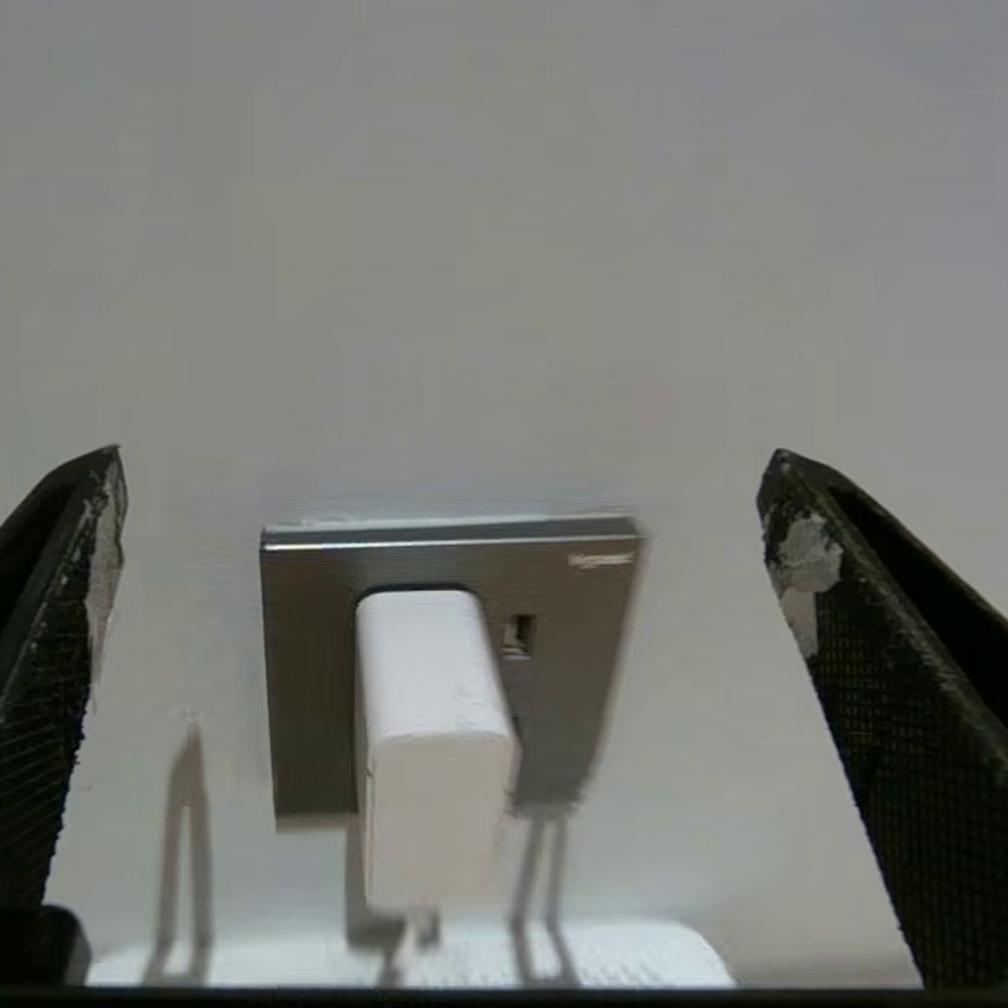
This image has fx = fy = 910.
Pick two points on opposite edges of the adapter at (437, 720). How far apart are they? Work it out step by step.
Actual size ≈ 7.6 cm
Endpoints: (437, 590), (437, 910)
Apparent size = 910 − 590 = 320 px
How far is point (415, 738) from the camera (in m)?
0.179
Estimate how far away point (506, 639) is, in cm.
21.6
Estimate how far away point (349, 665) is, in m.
0.218
